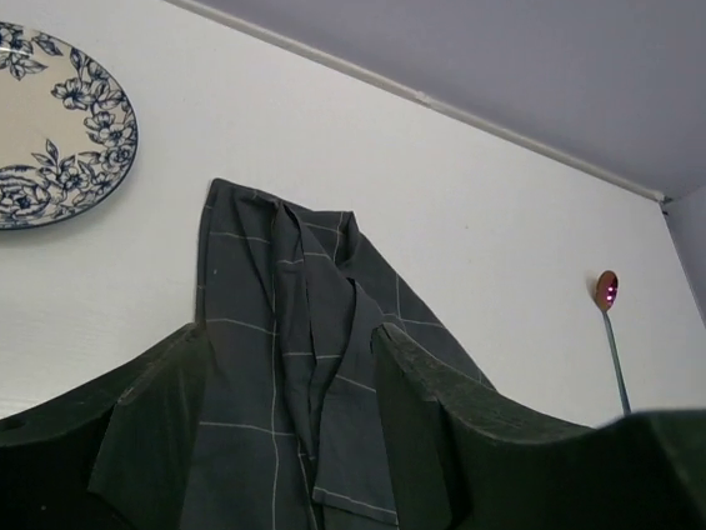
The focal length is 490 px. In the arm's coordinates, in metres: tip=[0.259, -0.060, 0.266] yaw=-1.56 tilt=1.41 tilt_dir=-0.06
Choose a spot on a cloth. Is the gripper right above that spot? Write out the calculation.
Cloth: at (290, 488)
Going straight down, the gripper lands at: (165, 455)
Error right in the image ≈ 0.099 m
Error up in the image ≈ -0.020 m
Image right, in the arm's axes = (cos(yaw), sin(yaw)) = (cos(-1.56), sin(-1.56)) = (0.011, -1.000)
Image up, in the arm's axes = (-sin(yaw), cos(yaw)) = (1.000, 0.011)
Move = error right · image right + error up · image up = 0.099 · (0.011, -1.000) + (-0.020) · (1.000, 0.011) = (-0.019, -0.099) m
Target = tip + move = (0.259, -0.060) + (-0.019, -0.099) = (0.240, -0.159) m
Length of the move = √((-0.019)² + (-0.099)²) = 0.101 m
Lined up (within 0.02 m)? 0.101 ≥ 0.02, so no
